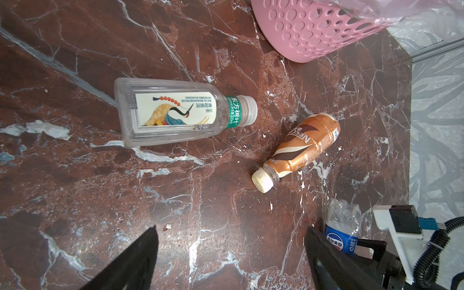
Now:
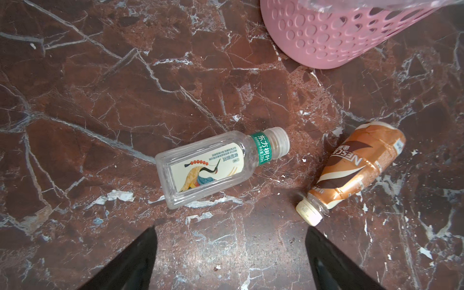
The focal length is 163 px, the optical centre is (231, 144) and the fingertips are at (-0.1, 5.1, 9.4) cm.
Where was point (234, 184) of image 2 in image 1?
[202, 136]
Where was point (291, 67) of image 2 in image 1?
[265, 49]
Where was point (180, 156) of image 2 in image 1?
[149, 87]
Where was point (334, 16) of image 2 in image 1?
[313, 6]
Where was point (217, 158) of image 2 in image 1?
[190, 102]
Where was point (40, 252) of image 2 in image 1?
out of view
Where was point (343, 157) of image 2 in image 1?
[296, 136]
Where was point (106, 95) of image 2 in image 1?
out of view
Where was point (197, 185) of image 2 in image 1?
[164, 124]
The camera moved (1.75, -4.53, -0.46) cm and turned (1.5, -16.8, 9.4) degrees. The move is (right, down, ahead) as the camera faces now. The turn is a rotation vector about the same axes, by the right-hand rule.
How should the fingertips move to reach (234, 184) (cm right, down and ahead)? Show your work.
Same point in image 1: (202, 136)
Lens distortion: small, but non-square pixels can throw off triangulation
Depth ≈ 18.8 cm
Right of the camera ≈ 0.3 cm
Down from the camera ≈ 4.3 cm
Offset = (right, down, depth) - fingertips = (0.3, 4.3, 18.8) - (-0.1, 5.1, 9.4) = (0.4, -0.8, 9.4) cm
Between the fingers? no
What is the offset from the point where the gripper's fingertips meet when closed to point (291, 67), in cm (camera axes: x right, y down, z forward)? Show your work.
Same point in image 1: (265, 49)
Lens distortion: small
With the camera's turn undone = (265, 49) rotated by (-1.5, 16.8, -9.4) degrees = (301, 37)
Parallax in y = 37 - 67 = -30 px
Pixels from centre = 37 - 144 = -107 px
Depth = (focal length * move down - pixels from centre * move ahead) / parallax = (163 * (-4.53) - (-107) * (-0.46)) / (-30) = (-738.39 - 49.22) / (-30) = -787.61 / (-30) = 26.3 cm
Right of the camera ≈ 9.6 cm
Down from the camera ≈ -11.6 cm
Offset = (right, down, depth) - fingertips = (9.6, -11.6, 26.3) - (-0.1, 5.1, 9.4) = (9.7, -16.7, 16.9) cm
Between the fingers? no
